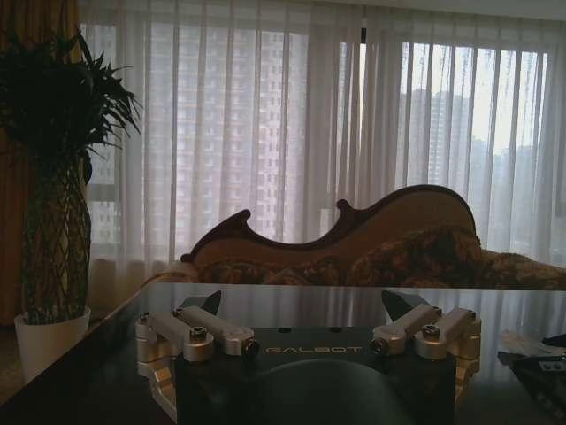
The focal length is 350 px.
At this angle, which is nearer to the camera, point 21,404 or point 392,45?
point 21,404

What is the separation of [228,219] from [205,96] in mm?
1017

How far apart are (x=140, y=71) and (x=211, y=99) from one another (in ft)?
1.71

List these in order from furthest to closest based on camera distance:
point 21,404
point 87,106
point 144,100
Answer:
point 144,100, point 87,106, point 21,404

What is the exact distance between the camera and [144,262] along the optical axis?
2.47 m

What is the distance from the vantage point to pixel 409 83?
258.8cm

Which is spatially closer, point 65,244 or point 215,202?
point 65,244

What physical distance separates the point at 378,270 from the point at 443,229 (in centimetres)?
40.1

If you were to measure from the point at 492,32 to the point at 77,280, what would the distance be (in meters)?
3.25

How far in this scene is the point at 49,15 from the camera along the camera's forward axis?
2190 millimetres

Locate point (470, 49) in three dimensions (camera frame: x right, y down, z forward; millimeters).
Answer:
(1396, -1250, 2602)

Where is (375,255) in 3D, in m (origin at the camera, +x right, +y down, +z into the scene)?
(0.462, 0.199, 1.767)

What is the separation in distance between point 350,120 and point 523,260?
56.73 inches

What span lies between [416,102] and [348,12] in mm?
808

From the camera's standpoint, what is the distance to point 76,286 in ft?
5.98

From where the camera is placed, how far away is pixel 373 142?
258.9cm

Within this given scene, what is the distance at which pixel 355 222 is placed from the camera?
199.0 cm

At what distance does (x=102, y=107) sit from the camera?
174.9 cm

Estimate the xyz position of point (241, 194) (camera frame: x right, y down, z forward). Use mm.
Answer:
(-300, -154, 2499)

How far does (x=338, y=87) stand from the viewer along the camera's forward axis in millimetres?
2524

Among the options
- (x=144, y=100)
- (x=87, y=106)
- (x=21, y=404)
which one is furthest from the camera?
(x=144, y=100)

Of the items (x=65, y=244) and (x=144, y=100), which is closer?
(x=65, y=244)

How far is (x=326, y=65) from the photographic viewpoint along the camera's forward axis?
8.202ft
